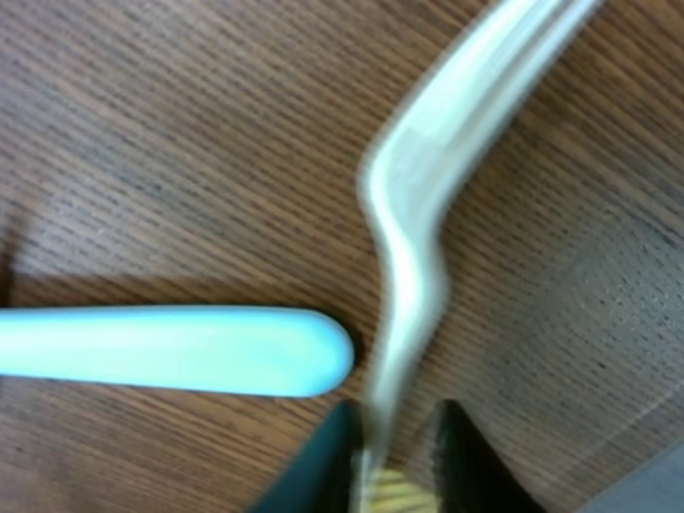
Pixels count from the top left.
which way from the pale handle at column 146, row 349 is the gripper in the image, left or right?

right

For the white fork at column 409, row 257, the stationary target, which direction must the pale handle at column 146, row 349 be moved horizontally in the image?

right

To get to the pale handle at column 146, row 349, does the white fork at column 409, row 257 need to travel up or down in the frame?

down

